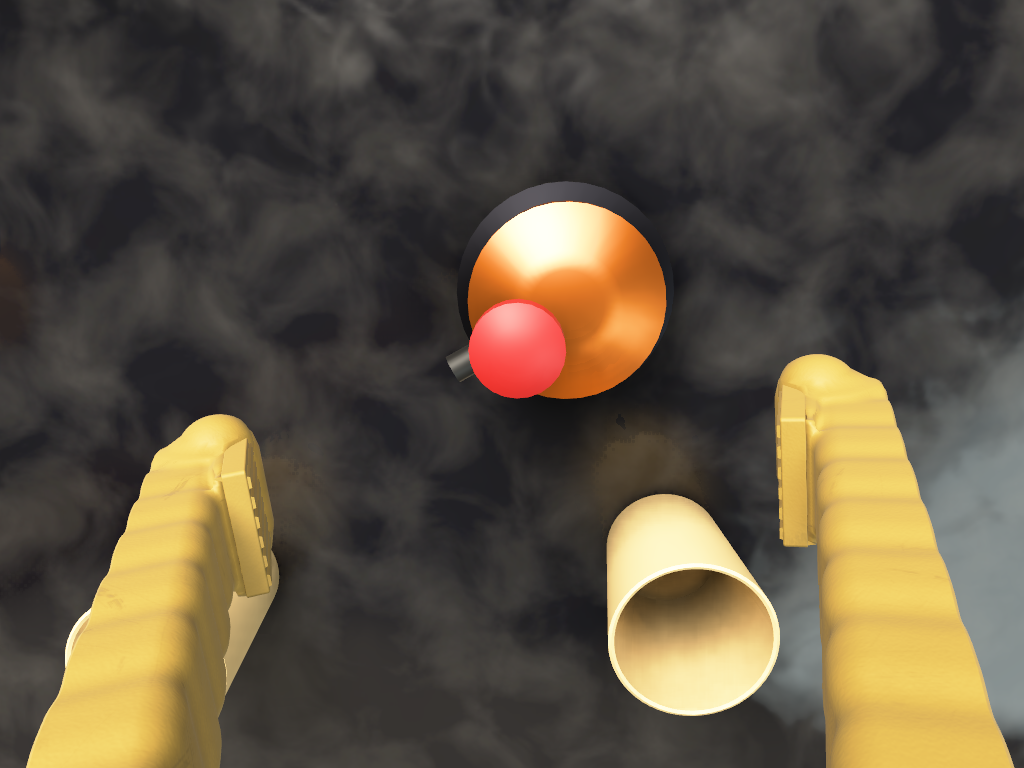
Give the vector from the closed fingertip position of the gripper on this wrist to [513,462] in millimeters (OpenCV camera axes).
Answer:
(-1, 21, 187)

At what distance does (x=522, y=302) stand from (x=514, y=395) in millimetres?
35

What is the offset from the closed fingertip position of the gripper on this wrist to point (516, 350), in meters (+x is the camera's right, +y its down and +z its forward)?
(0.000, -0.031, 0.064)

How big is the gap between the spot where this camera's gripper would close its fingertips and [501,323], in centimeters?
7.7

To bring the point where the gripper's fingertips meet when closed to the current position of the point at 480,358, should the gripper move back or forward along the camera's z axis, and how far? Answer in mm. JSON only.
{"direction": "forward", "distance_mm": 69}

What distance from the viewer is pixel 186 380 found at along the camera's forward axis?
0.416 m

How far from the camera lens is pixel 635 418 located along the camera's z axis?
41.1 cm

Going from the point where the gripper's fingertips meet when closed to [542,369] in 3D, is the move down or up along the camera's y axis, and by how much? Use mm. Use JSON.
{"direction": "up", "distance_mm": 25}

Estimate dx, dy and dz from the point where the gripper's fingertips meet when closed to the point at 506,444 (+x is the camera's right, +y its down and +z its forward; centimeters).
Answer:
(-0.4, 1.1, 18.4)

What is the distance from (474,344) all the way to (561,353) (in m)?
0.032

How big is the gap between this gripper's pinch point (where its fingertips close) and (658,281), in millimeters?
140

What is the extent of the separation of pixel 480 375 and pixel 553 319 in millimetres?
34

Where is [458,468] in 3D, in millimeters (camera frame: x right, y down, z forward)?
(-27, 43, 421)

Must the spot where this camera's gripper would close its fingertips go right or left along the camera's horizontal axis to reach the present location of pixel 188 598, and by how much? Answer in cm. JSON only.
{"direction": "left", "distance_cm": 5.8}

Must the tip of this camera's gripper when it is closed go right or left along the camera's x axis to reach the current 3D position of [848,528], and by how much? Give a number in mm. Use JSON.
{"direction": "right", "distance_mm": 54}

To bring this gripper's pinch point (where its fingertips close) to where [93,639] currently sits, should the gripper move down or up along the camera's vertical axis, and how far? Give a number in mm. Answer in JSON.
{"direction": "down", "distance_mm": 20}

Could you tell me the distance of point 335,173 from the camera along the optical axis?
1.274 feet

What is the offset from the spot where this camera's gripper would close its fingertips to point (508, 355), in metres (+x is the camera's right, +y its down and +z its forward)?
(-0.003, -0.030, 0.065)

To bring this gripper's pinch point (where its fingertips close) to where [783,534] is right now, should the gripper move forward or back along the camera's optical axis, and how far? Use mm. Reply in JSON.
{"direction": "back", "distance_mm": 38}

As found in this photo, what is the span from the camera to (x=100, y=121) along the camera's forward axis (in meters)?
0.387
